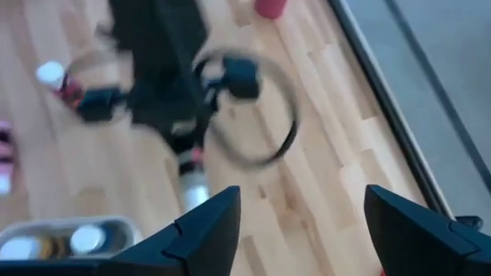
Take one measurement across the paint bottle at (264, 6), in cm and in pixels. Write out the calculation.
Physical size ≈ 5.9 cm
Edge pixels: (254, 6), (285, 6)
Apparent size = 285 − 254 = 31 px
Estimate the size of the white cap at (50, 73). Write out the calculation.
Physical size ≈ 3.1 cm
Edge pixels: (46, 84), (56, 61)
Apparent size = √((56 − 46)² + (84 − 61)²) = 25 px
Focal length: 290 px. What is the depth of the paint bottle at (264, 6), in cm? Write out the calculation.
Distance from the camera = focal length × physical size ÷ apparent size = 290 × 5.9 ÷ 31 = 55.2 cm
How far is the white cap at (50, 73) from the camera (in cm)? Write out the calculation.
Distance from the camera = focal length × physical size ÷ apparent size = 290 × 3.1 ÷ 25 = 36.0 cm
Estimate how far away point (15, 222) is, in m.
0.379
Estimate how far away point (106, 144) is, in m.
0.433
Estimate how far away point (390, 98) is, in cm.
56.6
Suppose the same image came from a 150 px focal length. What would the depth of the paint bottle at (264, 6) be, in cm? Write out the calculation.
Distance from the camera = focal length × physical size ÷ apparent size = 150 × 5.9 ÷ 31 = 28.5 cm
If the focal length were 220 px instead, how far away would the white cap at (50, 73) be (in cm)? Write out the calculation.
Distance from the camera = focal length × physical size ÷ apparent size = 220 × 3.1 ÷ 25 = 27.3 cm
